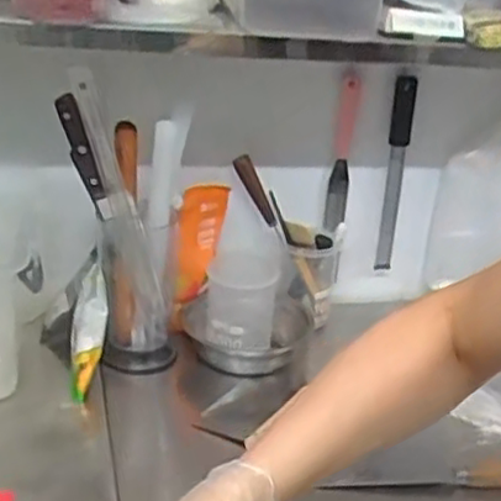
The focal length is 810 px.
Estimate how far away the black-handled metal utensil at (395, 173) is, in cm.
123.5
